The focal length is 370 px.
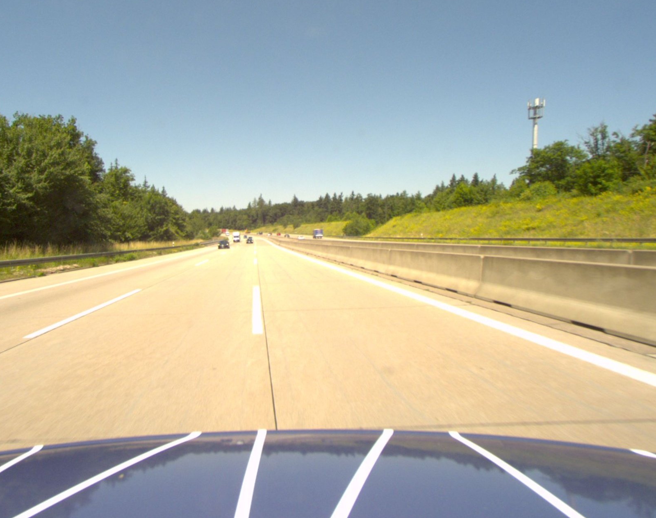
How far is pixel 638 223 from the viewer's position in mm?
35710

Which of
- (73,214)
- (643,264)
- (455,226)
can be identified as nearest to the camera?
(643,264)

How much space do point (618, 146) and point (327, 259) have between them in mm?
68598

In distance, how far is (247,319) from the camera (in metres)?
7.60

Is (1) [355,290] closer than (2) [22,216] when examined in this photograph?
Yes

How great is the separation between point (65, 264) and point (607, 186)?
5304 cm

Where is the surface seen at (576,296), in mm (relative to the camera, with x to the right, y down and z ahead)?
(3971, 595, 7046)

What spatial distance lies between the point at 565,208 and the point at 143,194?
6534 centimetres

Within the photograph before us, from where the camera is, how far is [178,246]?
169ft

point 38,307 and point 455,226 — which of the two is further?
point 455,226

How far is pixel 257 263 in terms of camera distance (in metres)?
24.1

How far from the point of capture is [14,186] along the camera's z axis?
1995cm

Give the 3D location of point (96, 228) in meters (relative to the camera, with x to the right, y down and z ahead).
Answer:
(-24.49, -3.18, 35.58)

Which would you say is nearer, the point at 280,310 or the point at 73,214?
the point at 280,310

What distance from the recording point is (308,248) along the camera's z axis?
37.2 m

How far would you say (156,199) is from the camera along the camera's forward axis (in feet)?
197

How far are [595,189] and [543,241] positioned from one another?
54.5 feet

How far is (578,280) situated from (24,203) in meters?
25.0

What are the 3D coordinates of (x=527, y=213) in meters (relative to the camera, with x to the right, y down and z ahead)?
(24.14, -5.90, 51.93)

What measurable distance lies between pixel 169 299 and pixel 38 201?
69.4 ft

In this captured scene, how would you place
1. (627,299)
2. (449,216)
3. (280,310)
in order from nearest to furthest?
(627,299), (280,310), (449,216)

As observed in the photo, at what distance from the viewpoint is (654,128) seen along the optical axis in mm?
70658

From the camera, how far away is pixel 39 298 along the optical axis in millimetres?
10267
